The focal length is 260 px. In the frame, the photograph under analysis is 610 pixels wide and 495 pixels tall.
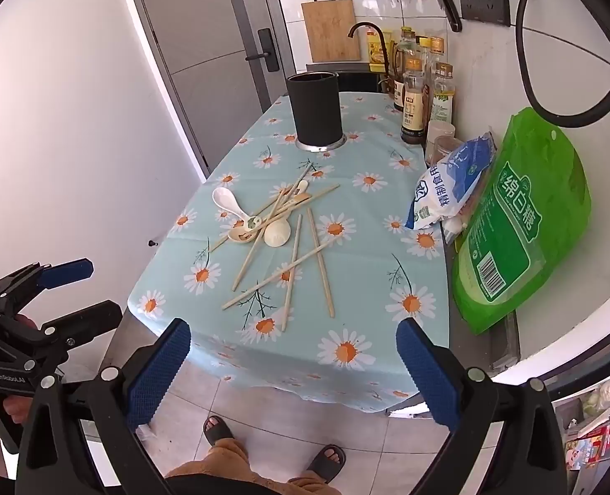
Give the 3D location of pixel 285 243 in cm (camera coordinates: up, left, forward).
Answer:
(0.6, 2.9, 37.4)

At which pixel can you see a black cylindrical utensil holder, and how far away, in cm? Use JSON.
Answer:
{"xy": [315, 109], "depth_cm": 46.3}

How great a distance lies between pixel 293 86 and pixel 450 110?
0.313 meters

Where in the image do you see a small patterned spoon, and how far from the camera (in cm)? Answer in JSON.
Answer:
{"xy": [245, 234], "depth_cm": 38.7}

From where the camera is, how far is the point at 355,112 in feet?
2.159

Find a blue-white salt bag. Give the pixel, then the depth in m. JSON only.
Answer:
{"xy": [448, 188], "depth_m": 0.321}

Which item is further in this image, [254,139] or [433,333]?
[254,139]

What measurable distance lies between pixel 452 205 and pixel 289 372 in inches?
12.47

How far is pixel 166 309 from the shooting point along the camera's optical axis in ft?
1.070

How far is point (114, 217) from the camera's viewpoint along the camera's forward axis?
1.236 metres

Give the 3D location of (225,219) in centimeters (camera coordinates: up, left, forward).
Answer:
(5.0, 14.0, 43.2)

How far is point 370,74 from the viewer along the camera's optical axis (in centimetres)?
102.6

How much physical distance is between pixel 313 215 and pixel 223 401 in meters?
1.045

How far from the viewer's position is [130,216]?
1.361 m

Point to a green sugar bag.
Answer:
(518,225)

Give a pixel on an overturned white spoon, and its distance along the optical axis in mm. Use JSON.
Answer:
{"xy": [276, 232], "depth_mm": 373}

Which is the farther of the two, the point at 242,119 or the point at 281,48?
the point at 242,119

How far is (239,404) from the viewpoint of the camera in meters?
0.979

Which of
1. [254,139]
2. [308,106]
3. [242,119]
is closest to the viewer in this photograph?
[308,106]

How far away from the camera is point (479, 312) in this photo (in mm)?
227

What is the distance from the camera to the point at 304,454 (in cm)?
80.5

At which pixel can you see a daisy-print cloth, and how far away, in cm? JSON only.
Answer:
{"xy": [377, 208], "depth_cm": 39.3}

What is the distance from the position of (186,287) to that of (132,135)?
1.499 m
